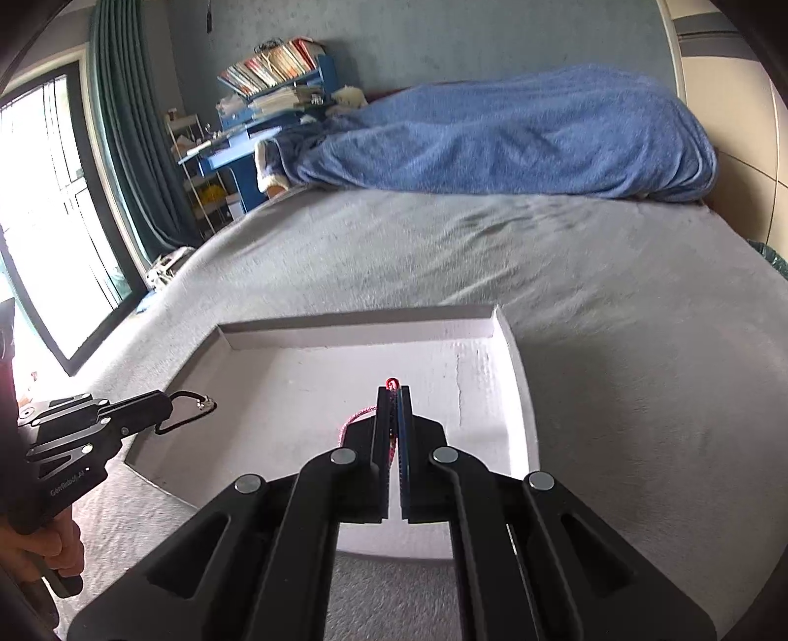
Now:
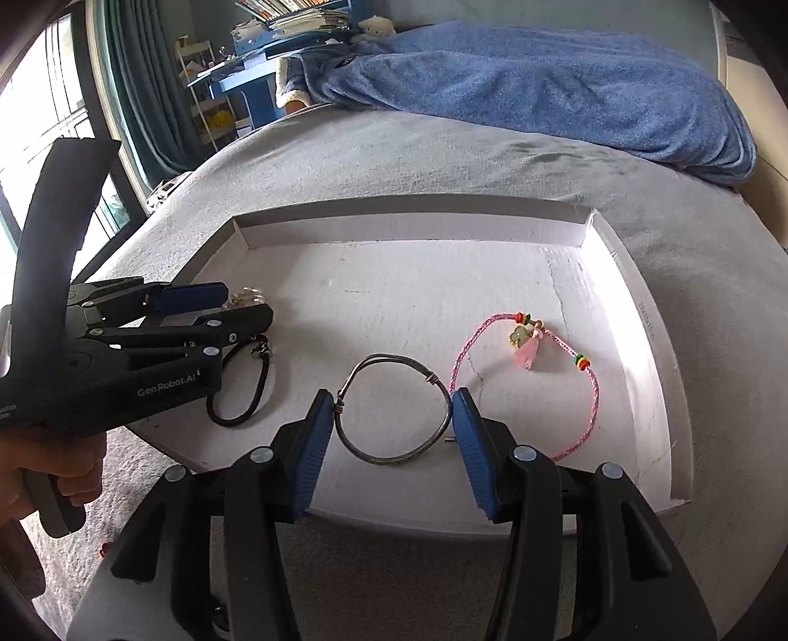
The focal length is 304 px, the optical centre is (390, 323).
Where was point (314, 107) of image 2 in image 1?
[292, 192]
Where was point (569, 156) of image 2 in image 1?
[516, 221]
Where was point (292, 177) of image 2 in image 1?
[268, 275]
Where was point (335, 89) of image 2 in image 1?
[309, 172]
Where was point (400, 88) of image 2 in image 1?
[367, 166]
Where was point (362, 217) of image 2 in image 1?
[310, 328]
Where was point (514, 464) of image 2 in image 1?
on the gripper
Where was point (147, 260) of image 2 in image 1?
[152, 350]
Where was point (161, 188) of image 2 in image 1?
[160, 262]
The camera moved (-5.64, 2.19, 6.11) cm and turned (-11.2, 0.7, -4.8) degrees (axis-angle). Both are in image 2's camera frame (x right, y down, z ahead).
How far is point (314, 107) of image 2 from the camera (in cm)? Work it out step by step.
Match in image 1: (292, 192)
Lens distortion: too large to triangulate
Depth ≈ 66.5 cm
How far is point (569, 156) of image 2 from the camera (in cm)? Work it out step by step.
Match in image 1: (516, 221)
Lens distortion: too large to triangulate
Depth ≈ 36.5 cm
